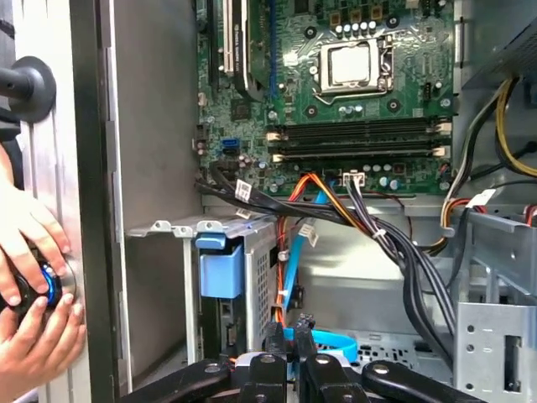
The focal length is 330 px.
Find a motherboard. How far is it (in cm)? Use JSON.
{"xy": [334, 88], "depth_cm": 30.8}
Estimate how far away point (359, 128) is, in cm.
30.4
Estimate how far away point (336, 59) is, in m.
0.306
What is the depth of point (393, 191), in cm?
30.4
